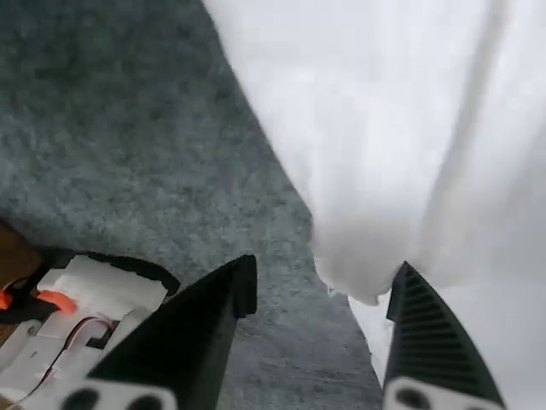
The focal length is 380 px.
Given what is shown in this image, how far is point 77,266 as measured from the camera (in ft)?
0.71

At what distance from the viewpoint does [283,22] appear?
101mm

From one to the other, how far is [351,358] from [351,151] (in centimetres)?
14.6

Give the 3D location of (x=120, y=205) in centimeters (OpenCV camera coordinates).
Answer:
(-6.9, 0.0, 16.8)

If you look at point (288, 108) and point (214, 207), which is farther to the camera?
point (214, 207)

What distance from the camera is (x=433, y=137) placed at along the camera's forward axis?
0.376ft

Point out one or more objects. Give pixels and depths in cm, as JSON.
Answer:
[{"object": "white shirt", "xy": [410, 128], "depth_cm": 11.5}]

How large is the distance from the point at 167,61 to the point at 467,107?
0.287 feet

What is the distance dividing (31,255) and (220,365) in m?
0.20

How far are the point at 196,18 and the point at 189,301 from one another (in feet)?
0.25

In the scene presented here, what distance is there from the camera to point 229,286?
0.379 ft

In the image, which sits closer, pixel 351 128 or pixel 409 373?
pixel 409 373

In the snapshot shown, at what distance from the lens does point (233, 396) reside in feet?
1.04

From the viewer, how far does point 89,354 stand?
224 millimetres

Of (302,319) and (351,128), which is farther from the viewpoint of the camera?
(302,319)

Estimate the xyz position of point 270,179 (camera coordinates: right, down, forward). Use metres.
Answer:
(-0.004, -0.009, 0.141)

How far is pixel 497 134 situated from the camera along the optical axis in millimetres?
109

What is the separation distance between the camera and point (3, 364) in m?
0.22
